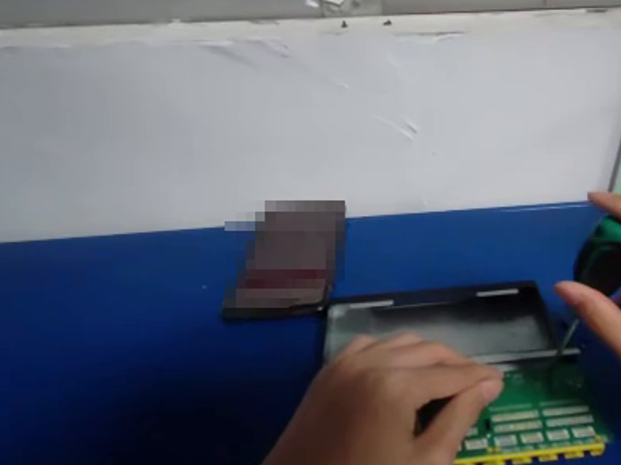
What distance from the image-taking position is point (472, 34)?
0.343 meters

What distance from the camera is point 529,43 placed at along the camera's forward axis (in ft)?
1.116

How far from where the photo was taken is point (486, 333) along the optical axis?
0.352m

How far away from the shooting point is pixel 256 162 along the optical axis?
467mm

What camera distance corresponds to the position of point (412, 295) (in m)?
0.366

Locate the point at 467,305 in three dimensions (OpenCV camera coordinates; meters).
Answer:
(0.120, 0.074, 0.376)

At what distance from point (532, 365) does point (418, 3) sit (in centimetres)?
40.7

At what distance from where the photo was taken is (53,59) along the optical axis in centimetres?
42.3

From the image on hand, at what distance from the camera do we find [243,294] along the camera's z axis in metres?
0.411

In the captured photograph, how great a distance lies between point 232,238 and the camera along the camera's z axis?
42.1 centimetres

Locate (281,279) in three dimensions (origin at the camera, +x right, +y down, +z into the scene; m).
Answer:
(-0.018, 0.045, 0.411)

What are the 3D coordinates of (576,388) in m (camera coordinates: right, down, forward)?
(0.155, 0.121, 0.283)

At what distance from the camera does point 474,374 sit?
262 millimetres
